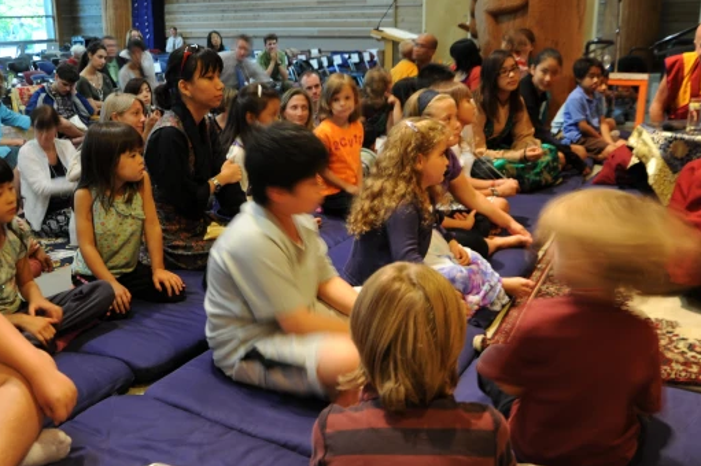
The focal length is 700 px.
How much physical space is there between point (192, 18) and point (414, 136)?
1250 cm

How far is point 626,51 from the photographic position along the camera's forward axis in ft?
28.8

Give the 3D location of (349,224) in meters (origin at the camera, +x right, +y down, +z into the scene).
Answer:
(-0.01, -0.03, 2.52)

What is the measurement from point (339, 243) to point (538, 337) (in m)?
2.05

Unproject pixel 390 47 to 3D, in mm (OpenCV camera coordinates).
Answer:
(437, -2083, 7984)

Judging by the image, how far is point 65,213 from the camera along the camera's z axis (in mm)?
4364

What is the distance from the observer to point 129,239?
275cm

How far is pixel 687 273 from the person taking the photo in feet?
5.51

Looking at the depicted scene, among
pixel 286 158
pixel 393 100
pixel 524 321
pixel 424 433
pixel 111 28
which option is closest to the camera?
pixel 424 433

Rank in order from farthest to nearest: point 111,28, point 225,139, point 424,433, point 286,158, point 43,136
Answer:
1. point 111,28
2. point 43,136
3. point 225,139
4. point 286,158
5. point 424,433

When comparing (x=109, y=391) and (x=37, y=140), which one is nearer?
(x=109, y=391)

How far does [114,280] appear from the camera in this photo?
2.65 m

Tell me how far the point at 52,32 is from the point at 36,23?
42cm

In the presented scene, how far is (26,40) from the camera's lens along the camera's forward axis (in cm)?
1465

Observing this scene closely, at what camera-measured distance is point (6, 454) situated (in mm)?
1551

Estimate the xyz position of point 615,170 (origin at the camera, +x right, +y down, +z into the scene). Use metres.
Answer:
(1.56, -0.37, 4.29)

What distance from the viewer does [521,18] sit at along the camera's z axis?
5.45 metres

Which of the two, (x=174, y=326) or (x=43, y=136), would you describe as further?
(x=43, y=136)

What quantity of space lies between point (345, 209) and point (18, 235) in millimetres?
1905

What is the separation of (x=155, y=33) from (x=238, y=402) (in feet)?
43.3

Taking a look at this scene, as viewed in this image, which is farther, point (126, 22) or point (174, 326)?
point (126, 22)

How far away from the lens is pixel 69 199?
4326 mm

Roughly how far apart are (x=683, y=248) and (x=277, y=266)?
971 millimetres
